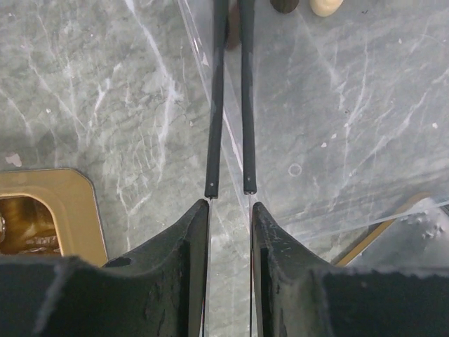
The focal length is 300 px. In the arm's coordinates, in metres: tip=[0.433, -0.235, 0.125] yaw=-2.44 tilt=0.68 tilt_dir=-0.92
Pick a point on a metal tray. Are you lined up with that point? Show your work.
Metal tray: at (429, 239)
Spot straight below the gripper: (231, 164)
Gap right in the picture: about 0.182 m
Gap up in the picture: about -0.070 m
Picture right, in the arm's axes = (cos(yaw), sin(yaw)) = (cos(-2.44), sin(-2.44)) = (-0.764, -0.645)
Picture up, in the arm's axes = (-sin(yaw), cos(yaw)) = (0.645, -0.764)
Move = gap right * picture right + gap up * picture up = 0.182 * (-0.764, -0.645) + (-0.070) * (0.645, -0.764) = (-0.184, -0.064) m
Goal = tip + move = (0.433, -0.235) + (-0.184, -0.064) = (0.249, -0.299) m
Distance to move = sqrt((-0.184)^2 + (-0.064)^2) = 0.195 m
Lined up (within 0.02 m)? 0.195 >= 0.02, so no
